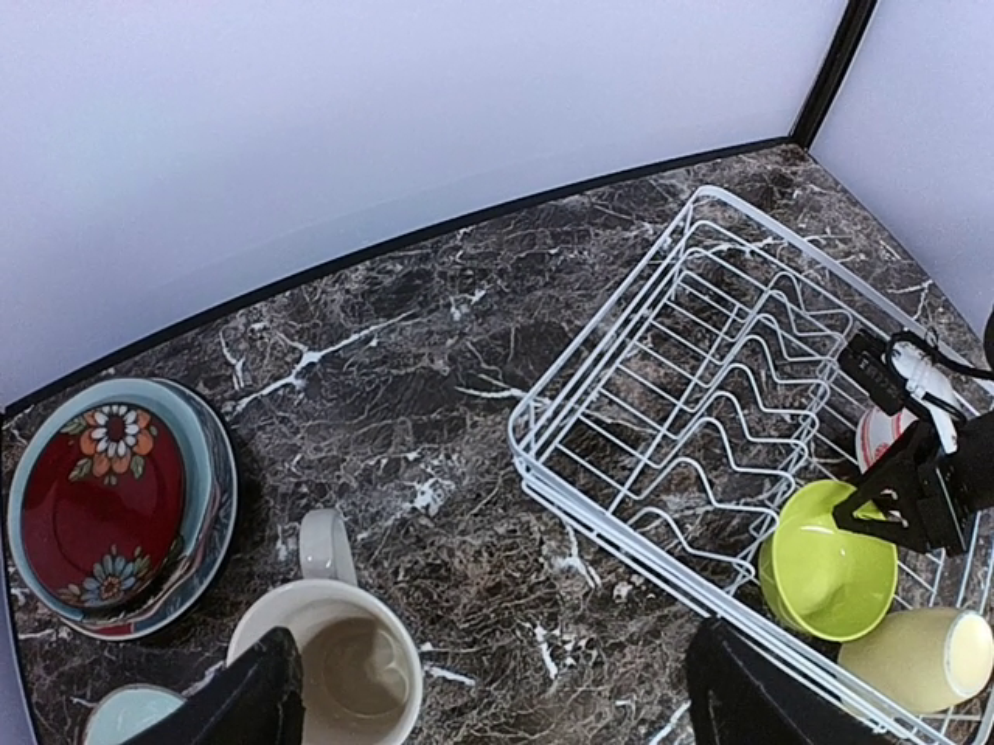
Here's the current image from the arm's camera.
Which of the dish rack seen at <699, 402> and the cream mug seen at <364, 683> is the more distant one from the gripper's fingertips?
The dish rack.
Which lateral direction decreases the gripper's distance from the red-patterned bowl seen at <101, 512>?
Left.
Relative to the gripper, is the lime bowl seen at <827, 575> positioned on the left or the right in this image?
Right.
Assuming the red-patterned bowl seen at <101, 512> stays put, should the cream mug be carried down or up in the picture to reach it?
Up.
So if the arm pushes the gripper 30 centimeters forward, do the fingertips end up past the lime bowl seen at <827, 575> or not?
Yep.
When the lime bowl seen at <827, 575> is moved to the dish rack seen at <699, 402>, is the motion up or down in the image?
Up.
